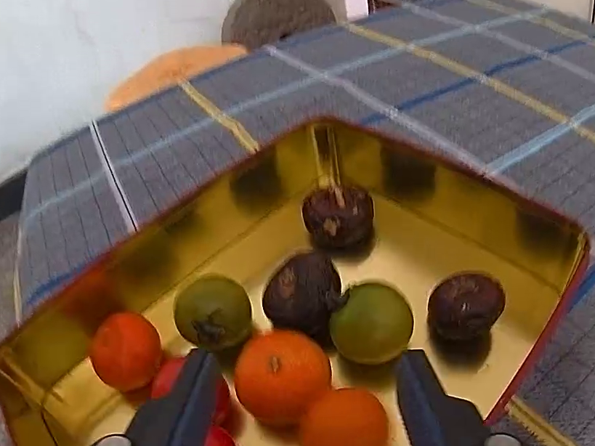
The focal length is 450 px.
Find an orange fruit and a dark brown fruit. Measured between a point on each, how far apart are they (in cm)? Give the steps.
Orange fruit: at (282, 369), depth ≈ 16.9 cm
Dark brown fruit: at (468, 303), depth ≈ 18.3 cm
Difference across the image ≈ 8.2 cm
Depth difference = 18.3 − 16.9 = 1.4 cm
Distance = √(difference across the image² + depth difference²) = √(8.2² + 1.4²) = 8.3 cm
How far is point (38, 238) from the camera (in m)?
0.307
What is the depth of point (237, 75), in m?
0.442
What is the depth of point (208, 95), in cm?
42.0
